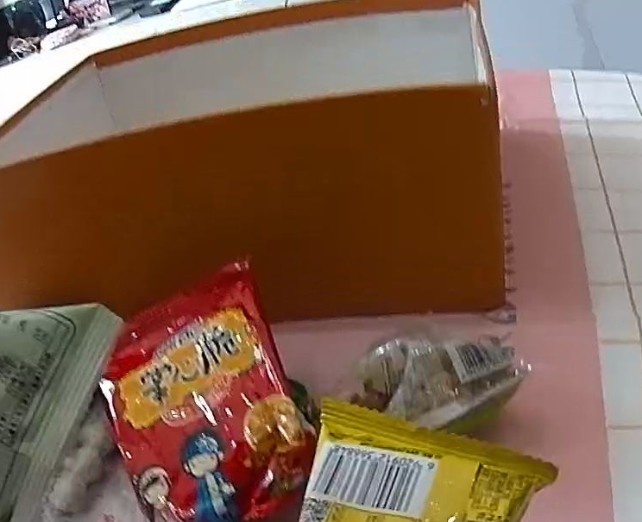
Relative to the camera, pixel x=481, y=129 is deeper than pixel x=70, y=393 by 0.094 m.
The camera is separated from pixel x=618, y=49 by 1.550 m.
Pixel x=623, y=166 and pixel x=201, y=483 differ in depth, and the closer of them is pixel x=201, y=483.
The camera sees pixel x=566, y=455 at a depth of 0.228 m.
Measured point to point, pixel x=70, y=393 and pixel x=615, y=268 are 0.270 m apart.
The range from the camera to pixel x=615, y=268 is 0.313 m.
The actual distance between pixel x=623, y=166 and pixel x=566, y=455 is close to 0.244 m.
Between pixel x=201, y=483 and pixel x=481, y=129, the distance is 0.172 m.
